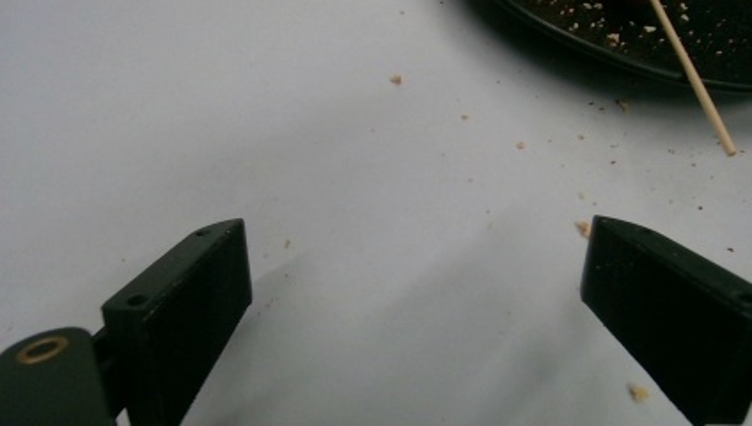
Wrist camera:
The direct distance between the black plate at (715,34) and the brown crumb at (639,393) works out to 17 cm.
